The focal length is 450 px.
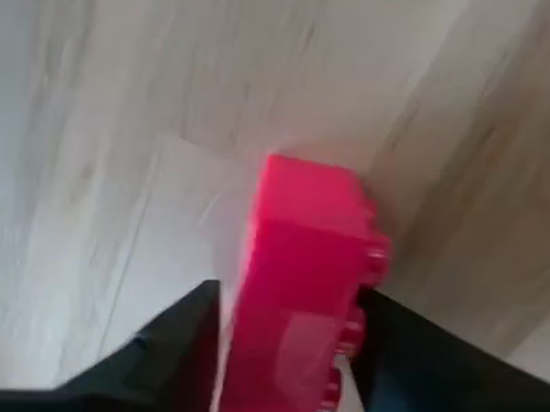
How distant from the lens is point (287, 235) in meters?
0.074

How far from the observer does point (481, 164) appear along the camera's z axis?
0.310 feet

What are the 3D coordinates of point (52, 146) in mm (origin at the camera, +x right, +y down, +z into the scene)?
(-50, -13, 98)

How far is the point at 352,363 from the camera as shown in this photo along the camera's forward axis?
96 millimetres

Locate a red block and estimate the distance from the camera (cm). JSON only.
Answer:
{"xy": [302, 305], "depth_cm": 7.9}

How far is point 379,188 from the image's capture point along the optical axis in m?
0.097

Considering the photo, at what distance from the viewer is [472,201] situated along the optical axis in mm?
97

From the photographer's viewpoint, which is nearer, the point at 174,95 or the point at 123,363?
the point at 123,363

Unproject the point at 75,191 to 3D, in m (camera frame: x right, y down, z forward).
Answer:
(-0.046, -0.003, 0.102)

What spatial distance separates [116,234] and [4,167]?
2.9 cm

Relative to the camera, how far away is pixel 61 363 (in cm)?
12.3

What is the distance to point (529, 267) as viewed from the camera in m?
0.103

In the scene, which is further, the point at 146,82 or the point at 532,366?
the point at 532,366

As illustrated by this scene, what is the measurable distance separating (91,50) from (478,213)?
87 millimetres

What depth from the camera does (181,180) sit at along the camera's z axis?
3.90 inches

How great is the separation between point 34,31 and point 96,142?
0.025 meters

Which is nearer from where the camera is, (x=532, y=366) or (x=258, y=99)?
(x=258, y=99)

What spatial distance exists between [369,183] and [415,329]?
3.2 centimetres
